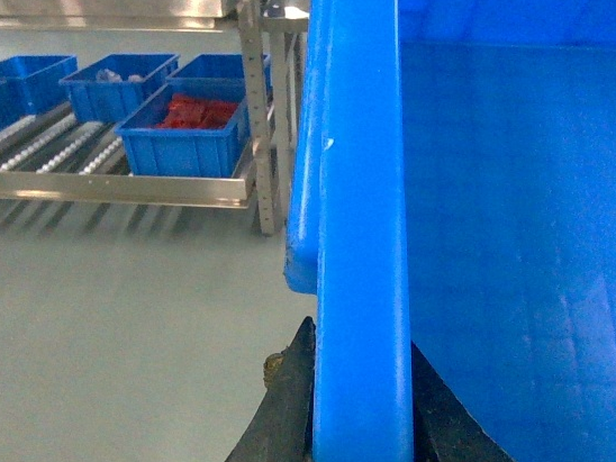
how far away is the point at <606, 385> from the red-filled crate seen at <188, 133>
(1) 262.4 cm
(2) 125.1 cm
(2)
How much distance separates the camera from the red-filled crate seen at <188, 133>?
(1) 75.5 cm
(2) 228.4 cm
(3) 43.4 cm
(4) 131.3 cm
(4)
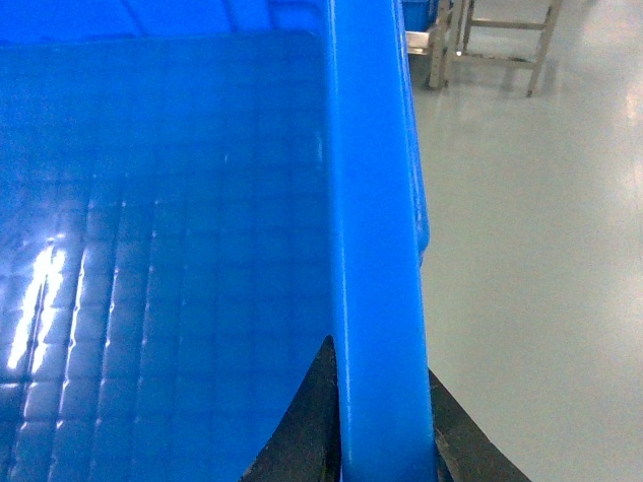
how far away is the point at <337, 180> from the gridded box floor seen at <149, 283>
(1) 19.3 cm
(2) 34.3 cm
(1)
How much distance separates the camera from the gridded box floor seen at <149, 283>?
(1) 13.3 cm
(2) 7.4 cm
(3) 23.8 cm
(4) 4.1 cm
(3)
